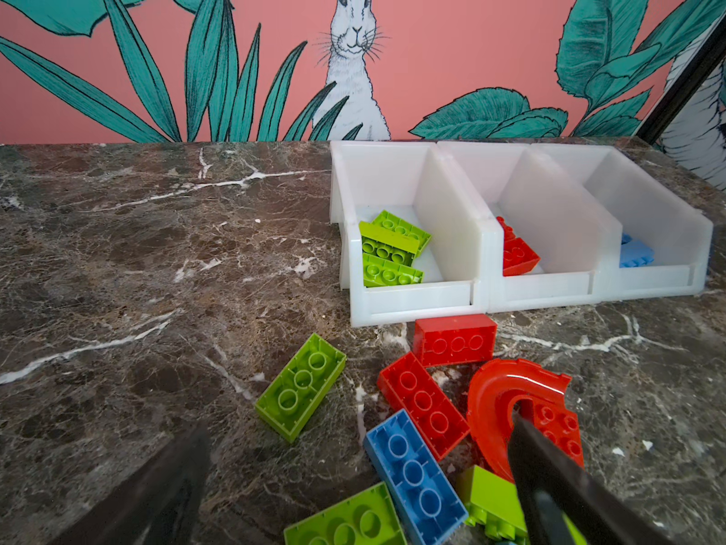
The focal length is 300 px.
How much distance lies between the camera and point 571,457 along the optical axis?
0.211 meters

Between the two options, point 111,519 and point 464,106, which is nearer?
point 111,519

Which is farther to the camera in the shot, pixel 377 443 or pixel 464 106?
pixel 464 106

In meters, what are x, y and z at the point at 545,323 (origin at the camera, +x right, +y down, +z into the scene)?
(0.178, 0.046, 0.306)

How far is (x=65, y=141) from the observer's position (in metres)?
0.416

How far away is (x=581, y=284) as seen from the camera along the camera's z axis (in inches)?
11.33

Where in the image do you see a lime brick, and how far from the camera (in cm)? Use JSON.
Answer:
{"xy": [301, 384], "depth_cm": 22.8}

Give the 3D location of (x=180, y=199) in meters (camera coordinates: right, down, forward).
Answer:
(-0.214, -0.080, 0.351)

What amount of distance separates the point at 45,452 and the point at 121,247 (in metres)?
0.172

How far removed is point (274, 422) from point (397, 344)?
0.117 m

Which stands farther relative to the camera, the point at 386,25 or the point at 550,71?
the point at 550,71

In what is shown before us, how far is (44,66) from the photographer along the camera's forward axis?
358mm

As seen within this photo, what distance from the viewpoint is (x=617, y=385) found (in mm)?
274

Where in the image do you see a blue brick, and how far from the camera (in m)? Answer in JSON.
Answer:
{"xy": [414, 477], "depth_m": 0.196}

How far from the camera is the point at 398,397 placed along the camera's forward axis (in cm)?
21.8

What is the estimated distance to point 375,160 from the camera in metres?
0.335

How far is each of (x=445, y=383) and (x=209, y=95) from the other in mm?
463

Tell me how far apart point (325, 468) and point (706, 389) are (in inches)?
13.32

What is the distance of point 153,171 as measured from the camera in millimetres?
377
